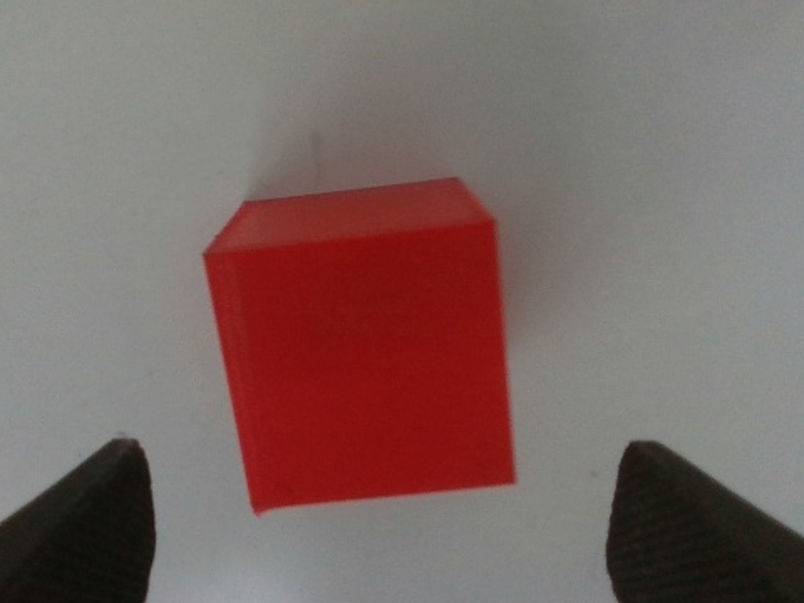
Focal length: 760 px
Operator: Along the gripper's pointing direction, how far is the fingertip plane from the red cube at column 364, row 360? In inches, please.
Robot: 1.0 inches.
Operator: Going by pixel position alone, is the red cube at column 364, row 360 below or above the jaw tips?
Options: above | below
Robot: above
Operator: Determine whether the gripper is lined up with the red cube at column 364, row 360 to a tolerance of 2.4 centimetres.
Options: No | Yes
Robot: Yes
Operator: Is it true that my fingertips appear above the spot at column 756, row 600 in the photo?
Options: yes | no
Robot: yes
